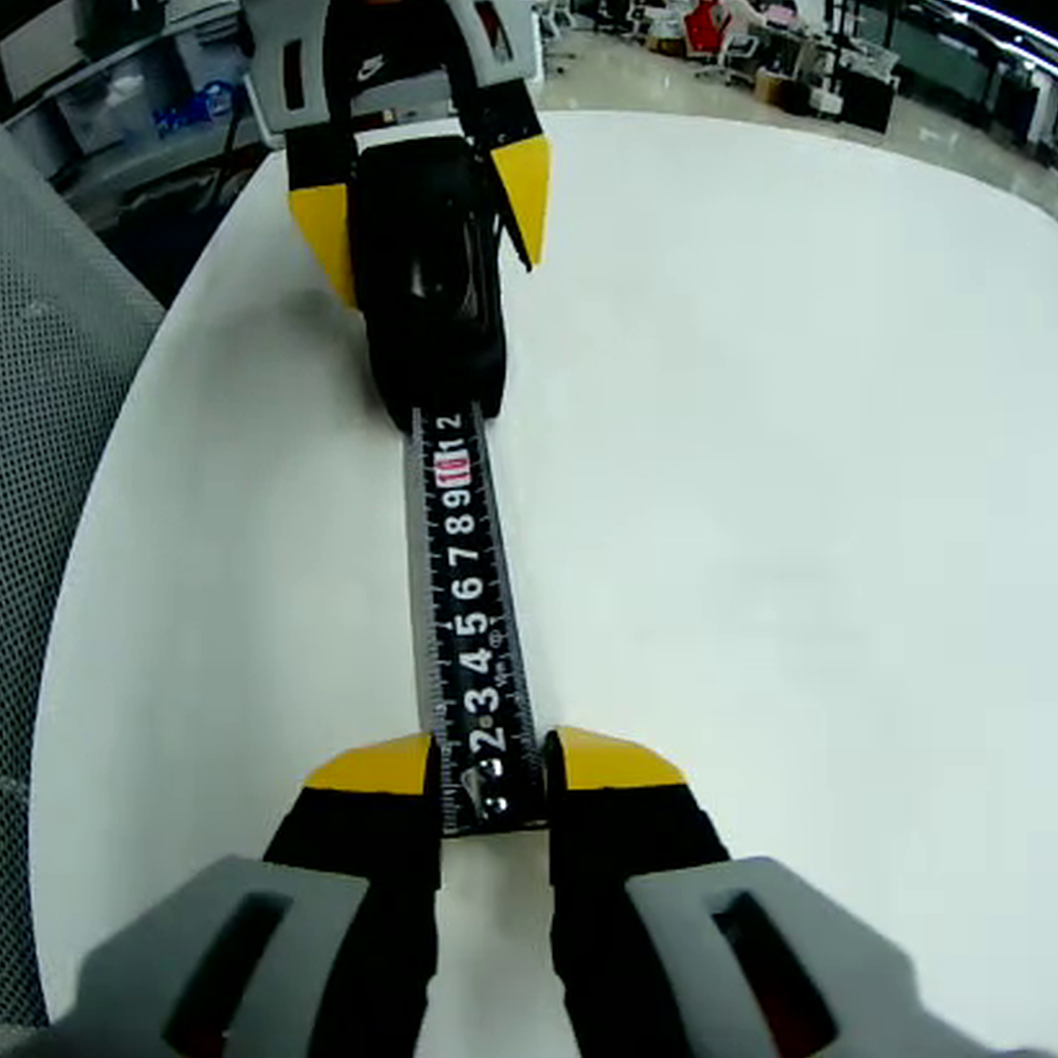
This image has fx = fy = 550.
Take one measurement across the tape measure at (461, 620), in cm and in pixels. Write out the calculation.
True size: about 2.4 cm
Endpoints: (419, 627), (511, 614)
Size in the image = sqrt((511 - 419)^2 + (627 - 614)^2) = 93 px
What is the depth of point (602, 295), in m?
0.24
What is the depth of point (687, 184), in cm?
32.7
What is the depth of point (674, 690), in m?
0.13
